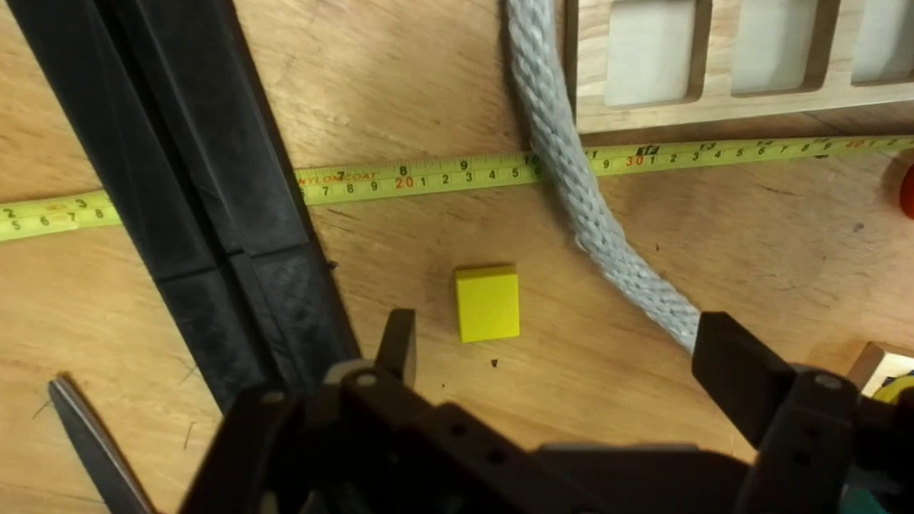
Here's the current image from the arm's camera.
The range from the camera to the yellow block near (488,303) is 23.1 cm.
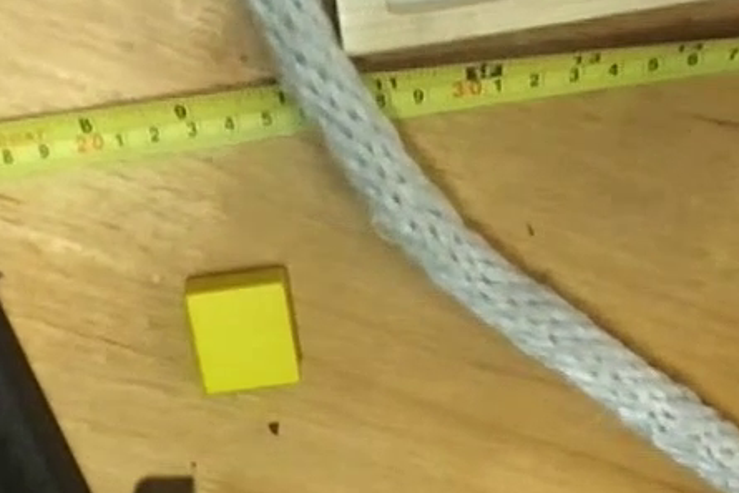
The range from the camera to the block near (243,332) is 33.5 cm.
